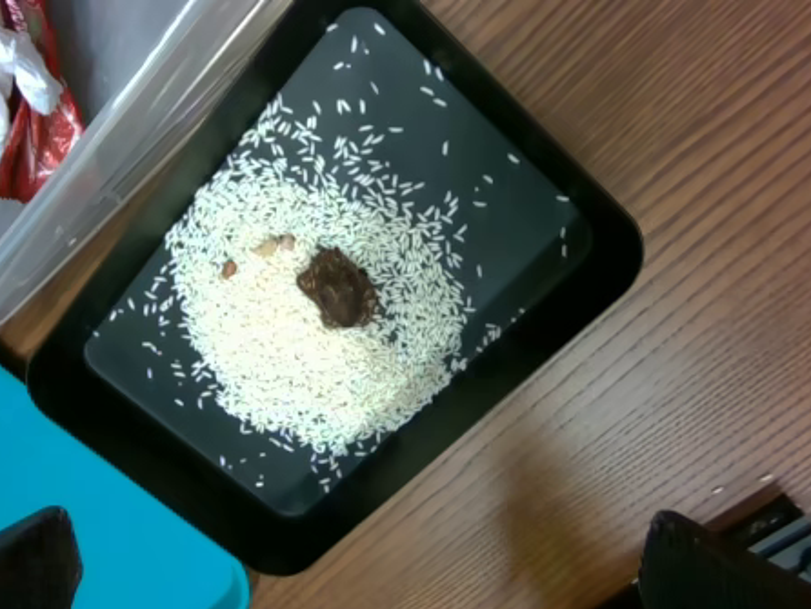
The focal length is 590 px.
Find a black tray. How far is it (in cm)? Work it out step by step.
Position in the image: (553, 246)
Edge pixels: (137, 481), (508, 96)
Span in pixels = √((508 − 137)² + (481 − 96)²) = 535 px
True span ≈ 27.8 cm
Distance from the camera = focal length × true span / span in pixels = 590 × 27.8 / 535 = 30.7 cm
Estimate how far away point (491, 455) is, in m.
0.345
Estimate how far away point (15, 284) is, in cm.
30.8
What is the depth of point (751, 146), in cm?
27.6
